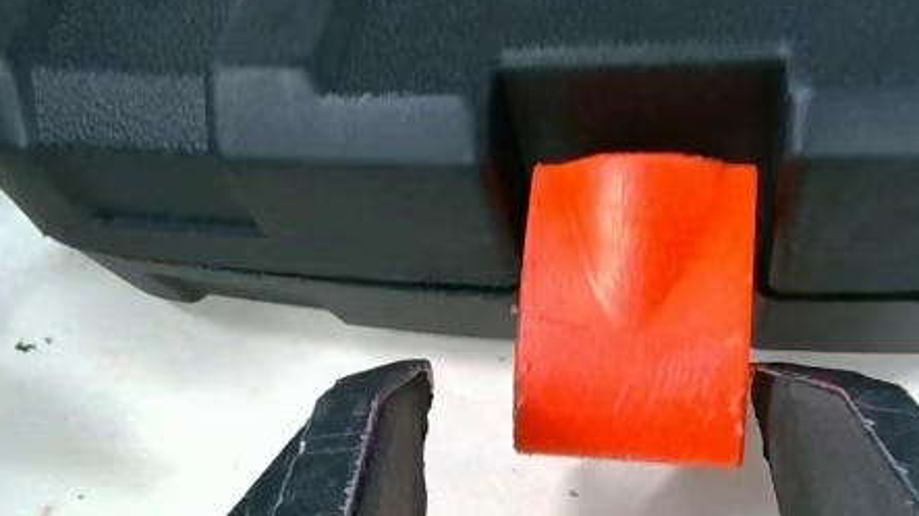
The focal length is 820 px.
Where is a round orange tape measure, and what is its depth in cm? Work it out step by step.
Pixel: (635, 297)
Endpoints: (626, 458), (646, 154)
Apparent size = √((646 - 626)² + (458 - 154)²) = 305 px
Physical size ≈ 3.8 cm
Depth = focal length × physical size / apparent size = 820 × 3.8 / 305 = 10.2 cm
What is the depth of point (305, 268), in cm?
13.9
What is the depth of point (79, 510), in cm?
15.5
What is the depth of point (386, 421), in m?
0.099
